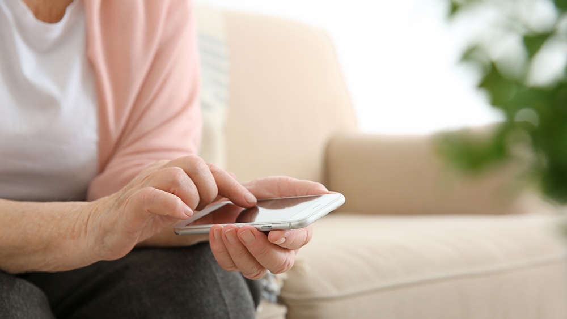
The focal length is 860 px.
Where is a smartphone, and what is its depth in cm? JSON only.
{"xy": [262, 213], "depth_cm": 63.0}
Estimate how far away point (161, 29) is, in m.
0.801
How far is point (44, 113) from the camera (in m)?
0.753
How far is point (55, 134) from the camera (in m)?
0.752
